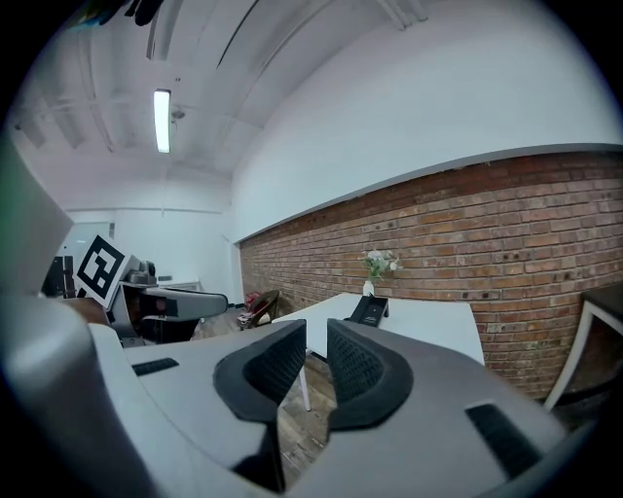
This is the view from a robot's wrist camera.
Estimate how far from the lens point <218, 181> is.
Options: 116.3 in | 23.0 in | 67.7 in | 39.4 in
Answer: 116.3 in
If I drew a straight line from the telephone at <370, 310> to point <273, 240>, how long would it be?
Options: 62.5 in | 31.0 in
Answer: 62.5 in
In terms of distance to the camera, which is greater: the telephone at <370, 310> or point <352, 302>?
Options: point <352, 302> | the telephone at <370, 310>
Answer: point <352, 302>
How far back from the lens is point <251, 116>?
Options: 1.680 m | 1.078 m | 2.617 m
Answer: 1.680 m
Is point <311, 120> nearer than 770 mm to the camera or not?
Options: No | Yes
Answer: No
